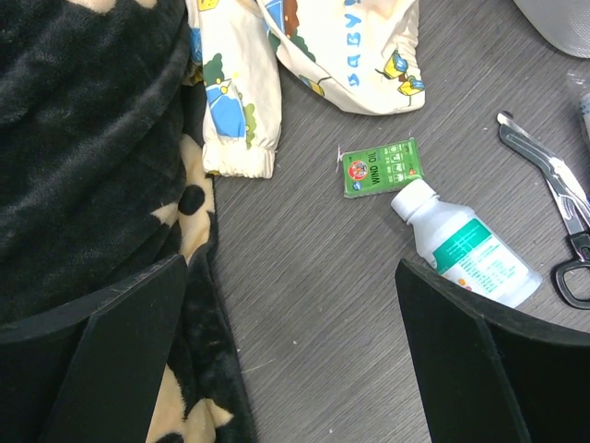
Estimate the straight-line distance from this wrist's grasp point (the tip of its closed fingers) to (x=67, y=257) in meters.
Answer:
0.152

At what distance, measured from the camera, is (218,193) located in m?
0.353

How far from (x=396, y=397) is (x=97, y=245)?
0.238 meters

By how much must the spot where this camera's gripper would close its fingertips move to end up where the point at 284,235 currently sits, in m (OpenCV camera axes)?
(-0.007, -0.006, 0.171)

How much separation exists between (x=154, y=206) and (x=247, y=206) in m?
0.091

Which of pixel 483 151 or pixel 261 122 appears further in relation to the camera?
pixel 261 122

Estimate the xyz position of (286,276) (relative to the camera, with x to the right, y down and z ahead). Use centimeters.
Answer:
(-0.8, 4.6, 31.6)

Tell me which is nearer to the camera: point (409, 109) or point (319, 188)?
point (409, 109)

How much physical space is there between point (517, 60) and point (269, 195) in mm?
220

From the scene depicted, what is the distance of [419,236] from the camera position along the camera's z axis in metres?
0.243

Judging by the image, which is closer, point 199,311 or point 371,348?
point 371,348

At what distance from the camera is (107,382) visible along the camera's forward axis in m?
0.087

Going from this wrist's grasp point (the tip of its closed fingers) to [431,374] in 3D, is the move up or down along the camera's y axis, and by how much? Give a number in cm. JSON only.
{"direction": "down", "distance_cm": 2.9}

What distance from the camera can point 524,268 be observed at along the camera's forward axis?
8.43 inches

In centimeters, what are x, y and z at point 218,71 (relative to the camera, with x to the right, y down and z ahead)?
(-6.1, -12.0, 28.6)

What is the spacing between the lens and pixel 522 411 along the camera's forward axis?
0.069 metres

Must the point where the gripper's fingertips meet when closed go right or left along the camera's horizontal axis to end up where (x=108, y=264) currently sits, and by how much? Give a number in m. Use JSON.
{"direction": "left", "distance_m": 0.120}

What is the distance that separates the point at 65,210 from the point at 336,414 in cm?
24.4

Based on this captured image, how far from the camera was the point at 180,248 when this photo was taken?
1.066 feet

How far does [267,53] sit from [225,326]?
0.793 ft

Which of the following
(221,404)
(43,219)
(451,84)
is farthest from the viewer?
(221,404)

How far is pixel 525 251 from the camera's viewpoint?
0.248 meters

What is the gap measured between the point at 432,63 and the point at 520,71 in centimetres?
6.3

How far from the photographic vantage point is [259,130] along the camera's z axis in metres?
0.298

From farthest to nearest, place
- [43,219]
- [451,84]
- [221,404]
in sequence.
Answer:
[221,404], [451,84], [43,219]

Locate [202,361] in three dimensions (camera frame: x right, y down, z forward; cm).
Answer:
(-8.0, 11.9, 30.9)

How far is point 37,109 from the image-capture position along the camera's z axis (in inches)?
8.00
